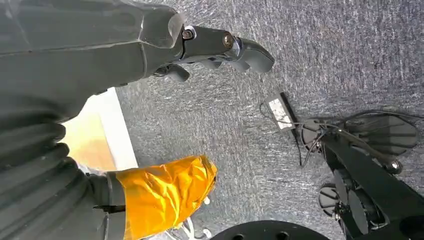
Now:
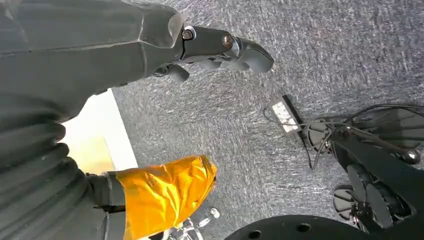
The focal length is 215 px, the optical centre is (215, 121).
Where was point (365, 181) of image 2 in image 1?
[349, 186]
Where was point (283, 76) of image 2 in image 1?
[282, 73]
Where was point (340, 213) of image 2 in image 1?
[324, 209]
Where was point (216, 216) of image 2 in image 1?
[207, 202]
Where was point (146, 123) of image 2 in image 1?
[143, 107]
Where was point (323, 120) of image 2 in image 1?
[317, 120]
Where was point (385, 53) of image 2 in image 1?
[384, 60]
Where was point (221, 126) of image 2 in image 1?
[217, 117]
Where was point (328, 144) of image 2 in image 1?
[319, 145]
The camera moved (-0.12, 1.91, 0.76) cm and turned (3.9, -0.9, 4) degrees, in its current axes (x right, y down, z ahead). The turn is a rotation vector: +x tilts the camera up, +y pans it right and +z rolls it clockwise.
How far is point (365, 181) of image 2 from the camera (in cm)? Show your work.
Match in image 1: (349, 186)
Lens distortion: small
With the camera's turn undone = (349, 186) rotated by (-3.9, 0.9, -4) degrees = (362, 193)
Shift in y = 193 - 181 = 12 px
Pixels from centre = 193 - 121 = 72 px
Depth = (focal length × move down - pixels from centre × move ahead) / shift = (215 × 1.91 - 72 × 0.76) / 12 = (410.65 - 54.72) / 12 = 355.93 / 12 = 29.7 cm
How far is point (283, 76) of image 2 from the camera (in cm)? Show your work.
Match in image 1: (282, 73)
Lens distortion: small
With the camera's turn undone = (282, 73) rotated by (-3.9, 0.9, -4) degrees = (282, 83)
Shift in y = 83 - 76 = 7 px, too small to triangulate
Estimated depth ≈ 60.1 cm
